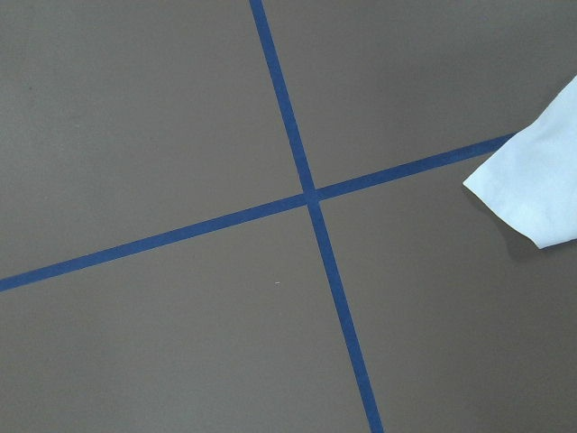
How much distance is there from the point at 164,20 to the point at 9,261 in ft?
0.82

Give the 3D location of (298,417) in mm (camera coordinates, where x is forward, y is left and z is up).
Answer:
(344, -8, -163)

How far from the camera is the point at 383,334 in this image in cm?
34.1

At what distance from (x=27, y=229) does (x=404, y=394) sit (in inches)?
13.76

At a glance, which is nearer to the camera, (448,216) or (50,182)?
(448,216)

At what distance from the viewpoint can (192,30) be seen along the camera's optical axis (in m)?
0.36

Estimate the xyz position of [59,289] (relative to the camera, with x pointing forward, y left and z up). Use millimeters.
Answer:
(363, 199, -61)

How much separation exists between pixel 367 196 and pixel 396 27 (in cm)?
14.2

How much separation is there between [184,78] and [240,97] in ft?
0.17

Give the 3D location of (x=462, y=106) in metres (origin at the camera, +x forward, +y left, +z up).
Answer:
(0.340, -0.140, 0.091)

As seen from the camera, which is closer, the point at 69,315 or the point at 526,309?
the point at 526,309

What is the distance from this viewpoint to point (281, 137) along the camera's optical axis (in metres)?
0.35

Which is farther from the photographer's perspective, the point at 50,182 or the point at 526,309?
the point at 50,182

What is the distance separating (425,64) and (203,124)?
0.19 metres

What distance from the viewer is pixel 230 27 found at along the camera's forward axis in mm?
357

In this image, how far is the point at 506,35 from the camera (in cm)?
33.9

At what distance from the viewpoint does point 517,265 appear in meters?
0.33

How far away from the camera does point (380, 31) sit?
0.35 metres

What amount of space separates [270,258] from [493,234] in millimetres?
181

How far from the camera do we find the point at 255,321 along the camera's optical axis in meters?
0.35

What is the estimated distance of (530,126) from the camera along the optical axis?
33.3cm
